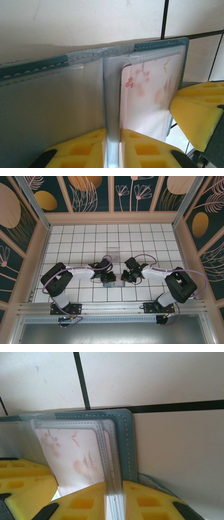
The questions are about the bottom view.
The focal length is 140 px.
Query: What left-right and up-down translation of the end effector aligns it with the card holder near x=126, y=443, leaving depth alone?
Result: 7 millimeters right, then 34 millimeters up.
